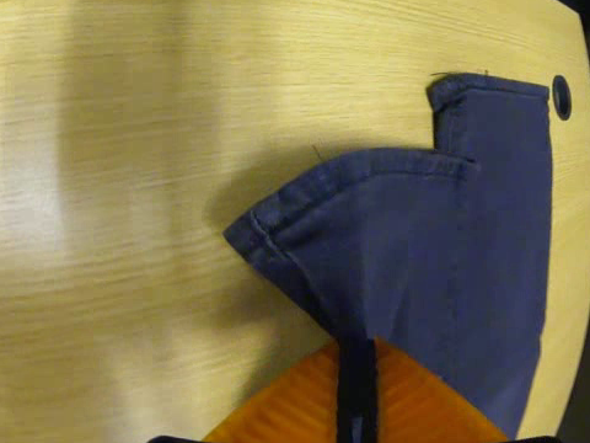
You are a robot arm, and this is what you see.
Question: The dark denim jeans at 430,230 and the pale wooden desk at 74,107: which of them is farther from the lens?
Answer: dark denim jeans

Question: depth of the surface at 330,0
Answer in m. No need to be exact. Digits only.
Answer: 0.19

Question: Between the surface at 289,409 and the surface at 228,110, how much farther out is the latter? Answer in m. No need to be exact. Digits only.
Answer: 0.07

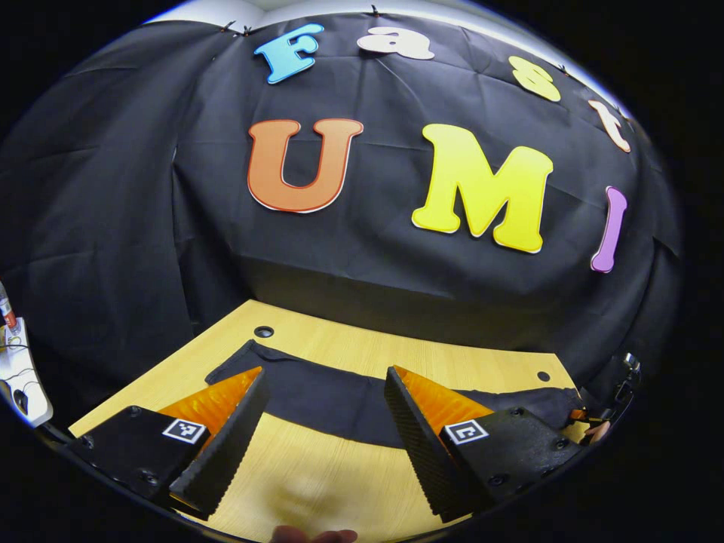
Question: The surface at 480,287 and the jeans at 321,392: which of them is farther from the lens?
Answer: surface at 480,287

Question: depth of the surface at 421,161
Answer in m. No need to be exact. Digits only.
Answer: 0.50

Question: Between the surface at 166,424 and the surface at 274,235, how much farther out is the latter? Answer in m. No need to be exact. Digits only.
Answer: 0.56

